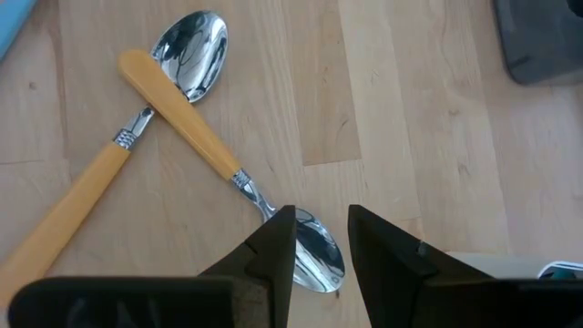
**alignment move for the orange handle at pixel 140,69 in mm?**
left: 101 millimetres, then up: 48 millimetres

**For the gripper to line up with the utensil at pixel 319,273, what vertical move in the gripper's frame is needed in mm?**
down: 69 millimetres

**After going 40 millimetres forward, am I still short of the orange handle at pixel 140,69? Answer yes or no.**
yes

